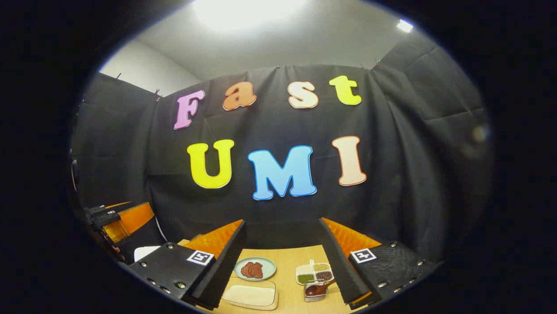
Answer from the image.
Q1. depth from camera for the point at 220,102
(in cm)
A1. 83.3 cm

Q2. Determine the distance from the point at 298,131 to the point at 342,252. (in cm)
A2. 75.9 cm

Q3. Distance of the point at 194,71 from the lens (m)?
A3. 1.627 m

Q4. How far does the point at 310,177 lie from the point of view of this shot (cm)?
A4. 72.3 cm

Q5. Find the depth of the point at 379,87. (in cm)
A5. 82.6 cm

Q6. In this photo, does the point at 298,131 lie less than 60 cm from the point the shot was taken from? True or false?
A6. false

